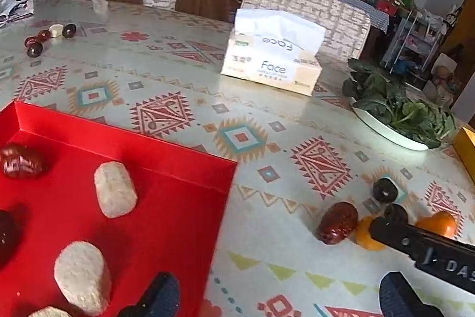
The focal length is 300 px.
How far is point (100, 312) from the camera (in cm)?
14.3
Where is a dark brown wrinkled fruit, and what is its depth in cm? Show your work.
Pixel: (336, 225)
Edges: (325, 212), (348, 235)
Size in the image = sqrt((348 - 325)**2 + (235 - 212)**2) = 33 px
True size ~ 2.7 cm
Depth = focal length * true size / size in the image = 300 * 2.7 / 33 = 24.5 cm
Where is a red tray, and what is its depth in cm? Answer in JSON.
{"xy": [182, 187], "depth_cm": 23.6}
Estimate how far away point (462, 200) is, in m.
0.393
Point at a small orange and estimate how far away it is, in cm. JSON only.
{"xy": [442, 222], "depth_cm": 29.1}
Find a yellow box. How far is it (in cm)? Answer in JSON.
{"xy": [471, 148], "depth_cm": 47.5}
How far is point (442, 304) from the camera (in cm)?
24.3
